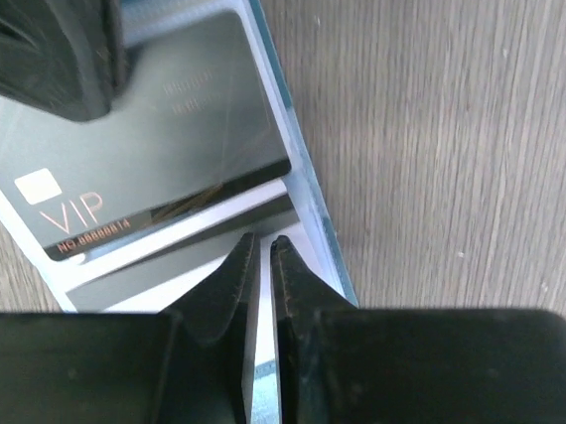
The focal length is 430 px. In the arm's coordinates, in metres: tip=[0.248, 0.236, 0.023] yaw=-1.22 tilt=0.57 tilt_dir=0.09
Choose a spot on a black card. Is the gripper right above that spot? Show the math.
Black card: pixel (99, 178)
Where the gripper would land: (258, 229)
Gap right in the picture ≈ -0.049 m
Gap up in the picture ≈ 0.028 m
Picture right, in the arm's axes = (cos(yaw), sin(yaw)) = (cos(-1.22), sin(-1.22)) = (0.344, -0.939)
Picture up, in the arm's axes = (-sin(yaw), cos(yaw)) = (0.939, 0.344)
Move = gap right × picture right + gap up × picture up = -0.049 × (0.344, -0.939) + 0.028 × (0.939, 0.344) = (0.009, 0.056) m
Target = tip + move = (0.248, 0.236) + (0.009, 0.056) = (0.257, 0.292) m
Distance to move = √(0.009² + 0.056²) = 0.057 m
Lined up (within 0.02 m)? 0.057 ≥ 0.02, so no
